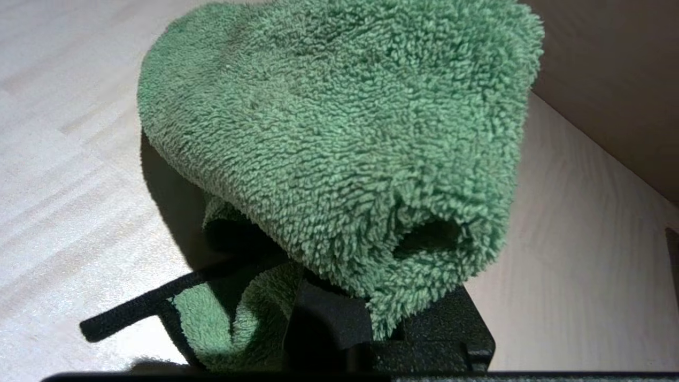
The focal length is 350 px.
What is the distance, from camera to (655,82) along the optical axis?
0.969ft

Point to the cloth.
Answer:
(339, 132)

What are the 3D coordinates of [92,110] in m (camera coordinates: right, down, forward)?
(-0.117, -0.038, 0.162)

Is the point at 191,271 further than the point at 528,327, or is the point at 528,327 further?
the point at 528,327

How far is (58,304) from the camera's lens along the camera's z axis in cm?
12.5

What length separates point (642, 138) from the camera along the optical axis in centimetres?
32.8

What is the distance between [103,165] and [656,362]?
0.37m

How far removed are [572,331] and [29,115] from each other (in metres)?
0.32

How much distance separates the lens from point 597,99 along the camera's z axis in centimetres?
32.4

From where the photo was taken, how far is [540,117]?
0.33 m

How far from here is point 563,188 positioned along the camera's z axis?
0.971ft

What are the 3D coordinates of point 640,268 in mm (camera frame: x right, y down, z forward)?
(254, 65, 287)

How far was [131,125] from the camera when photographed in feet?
0.55

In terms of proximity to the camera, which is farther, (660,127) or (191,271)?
(660,127)

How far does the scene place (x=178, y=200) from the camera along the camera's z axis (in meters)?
0.16

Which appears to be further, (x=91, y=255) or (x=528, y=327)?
(x=528, y=327)

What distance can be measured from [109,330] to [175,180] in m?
0.07

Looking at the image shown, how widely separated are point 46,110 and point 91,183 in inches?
1.64
